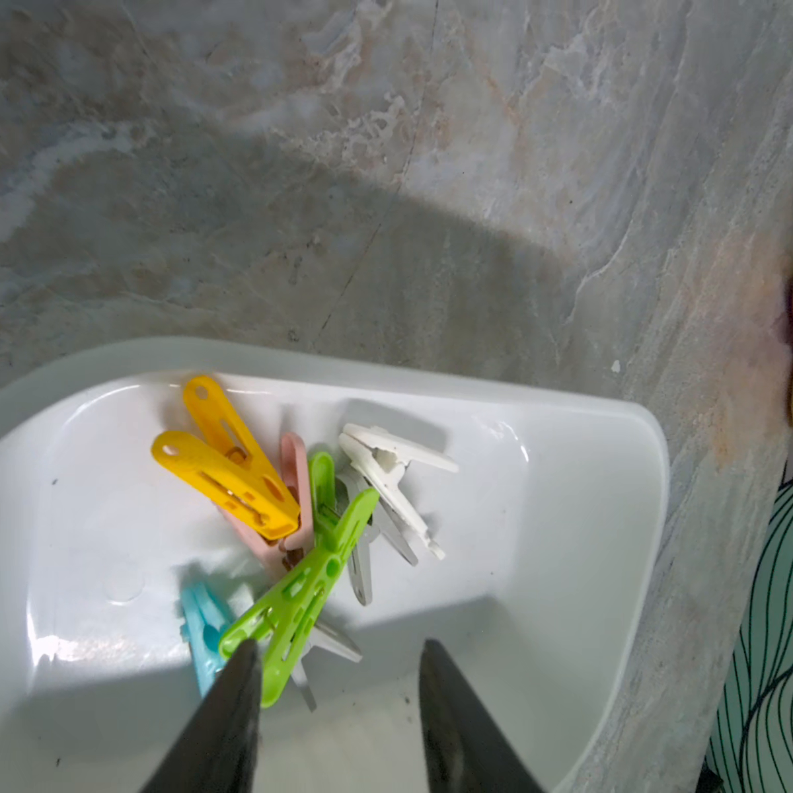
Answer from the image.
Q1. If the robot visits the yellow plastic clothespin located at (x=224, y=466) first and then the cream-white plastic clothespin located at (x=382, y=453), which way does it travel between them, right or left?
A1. Right

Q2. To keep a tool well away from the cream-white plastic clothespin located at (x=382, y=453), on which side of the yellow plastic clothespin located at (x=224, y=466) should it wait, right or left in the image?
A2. Left

